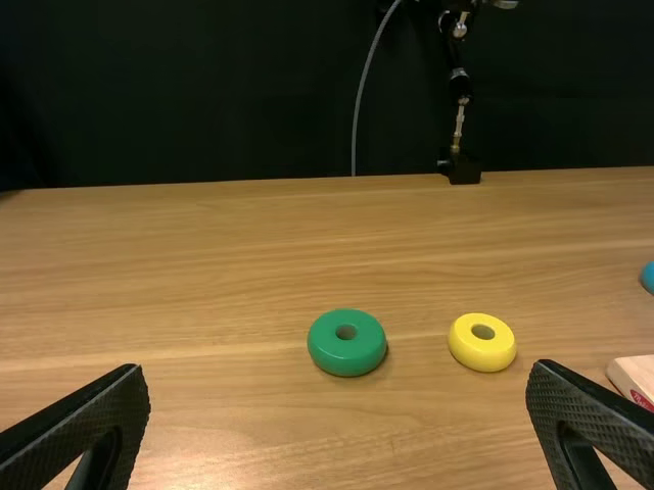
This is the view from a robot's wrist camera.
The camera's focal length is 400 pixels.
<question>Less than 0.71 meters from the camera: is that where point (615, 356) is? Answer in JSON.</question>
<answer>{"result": true}</answer>
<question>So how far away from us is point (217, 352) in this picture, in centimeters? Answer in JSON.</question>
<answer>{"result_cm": 30.1}</answer>
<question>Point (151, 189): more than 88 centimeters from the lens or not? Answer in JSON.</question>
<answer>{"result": false}</answer>
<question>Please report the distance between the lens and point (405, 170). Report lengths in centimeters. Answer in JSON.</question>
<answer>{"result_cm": 71.5}</answer>
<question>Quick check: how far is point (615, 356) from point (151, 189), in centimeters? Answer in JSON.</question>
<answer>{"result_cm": 57.1}</answer>
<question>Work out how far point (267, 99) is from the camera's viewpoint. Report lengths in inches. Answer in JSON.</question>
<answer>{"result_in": 24.9}</answer>
